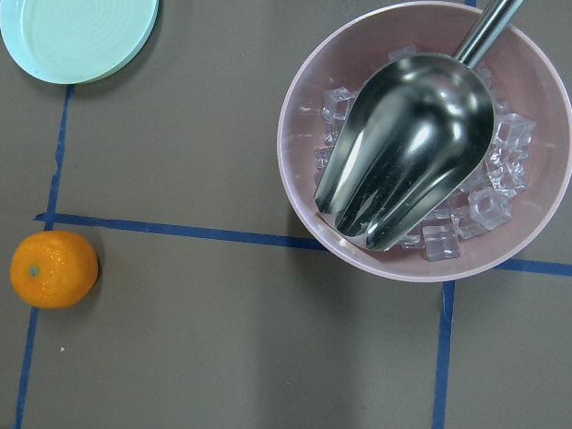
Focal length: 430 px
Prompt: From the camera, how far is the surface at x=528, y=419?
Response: 35.3 centimeters

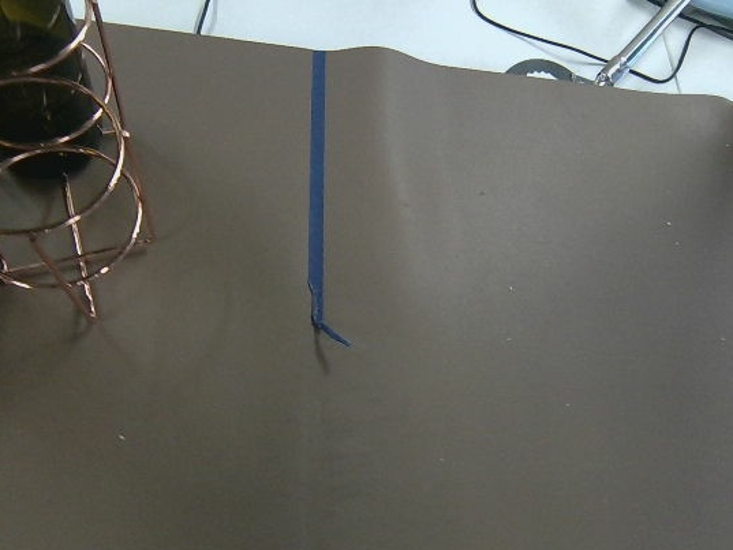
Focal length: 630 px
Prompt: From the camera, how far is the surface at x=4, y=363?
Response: 34.9 centimeters

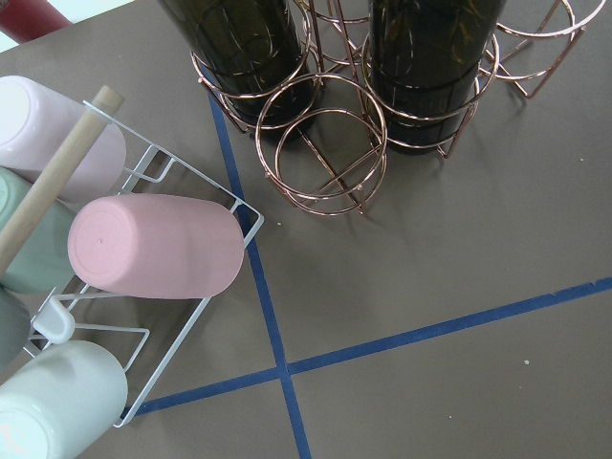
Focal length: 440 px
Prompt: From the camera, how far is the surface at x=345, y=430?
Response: 37.3 centimeters

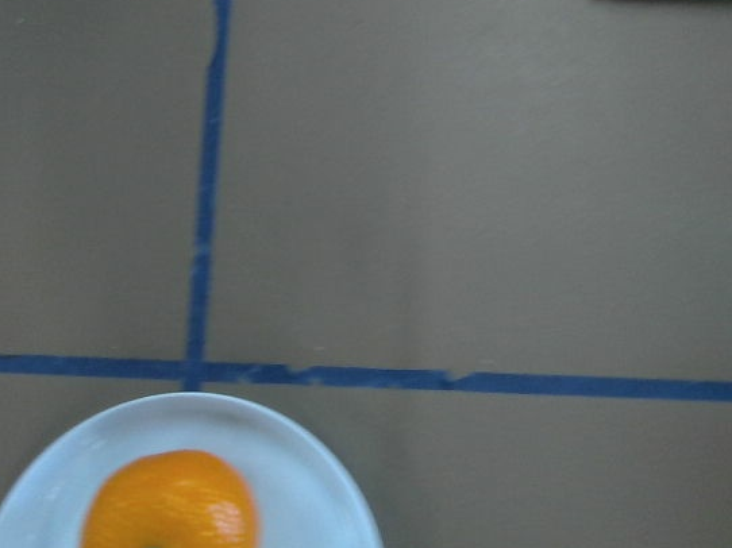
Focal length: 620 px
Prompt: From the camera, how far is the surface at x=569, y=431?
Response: 30.9 centimeters

